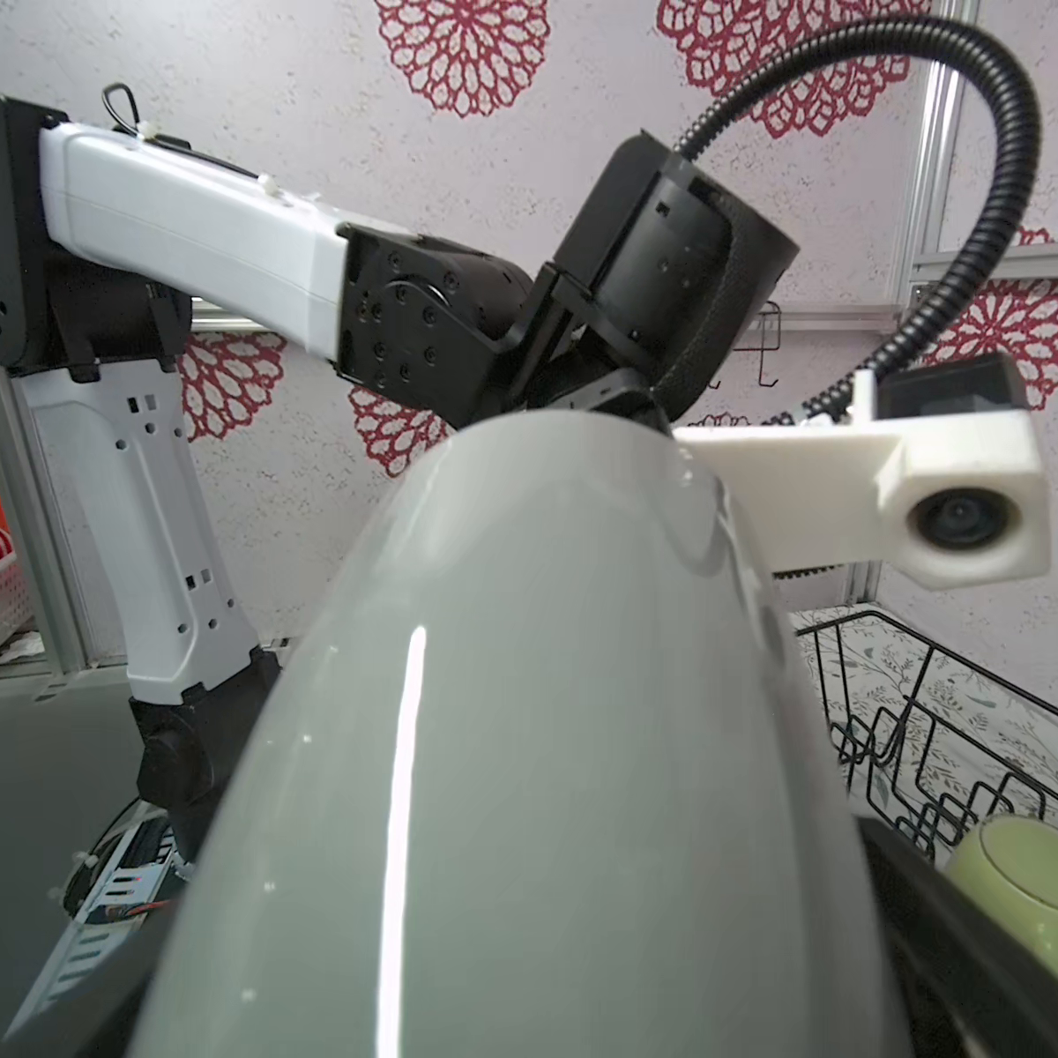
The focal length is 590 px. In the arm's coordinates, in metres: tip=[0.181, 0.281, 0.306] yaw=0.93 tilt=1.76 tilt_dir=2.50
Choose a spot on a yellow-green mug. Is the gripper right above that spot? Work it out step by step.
Yellow-green mug: at (1034, 906)
Where the gripper would land: below the image
Error right in the image ≈ 0.213 m
Error up in the image ≈ 0.133 m
Image right, in the arm's axes = (cos(yaw), sin(yaw)) = (cos(0.93), sin(0.93)) = (0.598, 0.802)
Image up, in the arm's axes = (-sin(yaw), cos(yaw)) = (-0.802, 0.598)
Move = error right * image right + error up * image up = 0.213 * (0.598, 0.802) + 0.133 * (-0.802, 0.598) = (0.021, 0.250) m
New position = tip + move = (0.181, 0.281) + (0.021, 0.250) = (0.202, 0.531) m
Length of the move = sqrt(0.021^2 + 0.250^2) = 0.251 m
Lined up (within 0.02 m)? 0.251 >= 0.02, so no
